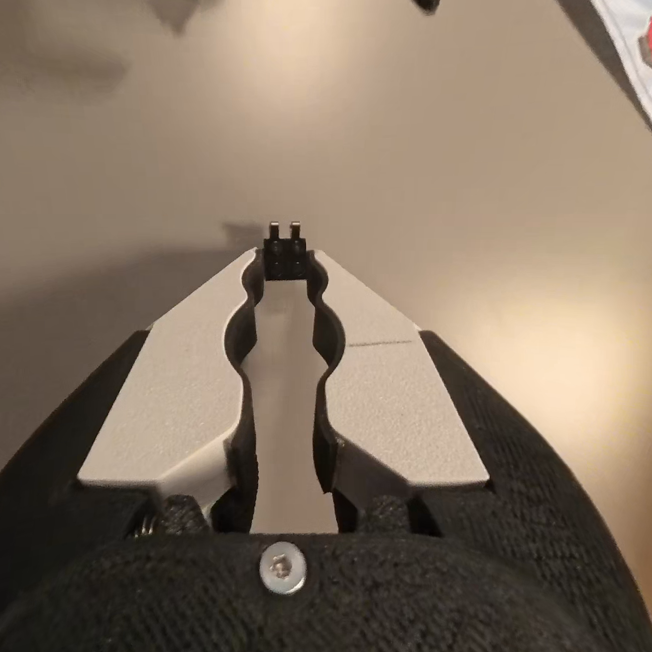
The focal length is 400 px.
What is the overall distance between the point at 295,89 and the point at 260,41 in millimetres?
25

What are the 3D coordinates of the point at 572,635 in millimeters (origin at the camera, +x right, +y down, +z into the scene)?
(27, 34, 51)

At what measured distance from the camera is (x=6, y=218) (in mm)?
133

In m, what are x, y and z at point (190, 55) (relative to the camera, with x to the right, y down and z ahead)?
(-0.056, -0.111, 0.149)

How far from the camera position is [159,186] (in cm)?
14.7

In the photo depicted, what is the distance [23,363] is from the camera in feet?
0.45

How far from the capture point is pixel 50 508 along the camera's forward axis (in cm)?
5.9

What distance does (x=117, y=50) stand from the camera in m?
0.14

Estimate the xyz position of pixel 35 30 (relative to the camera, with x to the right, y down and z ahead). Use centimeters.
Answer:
(-11.3, -11.5, 13.3)

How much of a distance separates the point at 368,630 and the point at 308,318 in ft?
0.40

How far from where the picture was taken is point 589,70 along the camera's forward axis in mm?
201

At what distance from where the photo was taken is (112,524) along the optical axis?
0.06 m

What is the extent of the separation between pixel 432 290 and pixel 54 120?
6.57 inches

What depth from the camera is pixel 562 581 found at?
5.9 centimetres

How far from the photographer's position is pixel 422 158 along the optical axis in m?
0.18
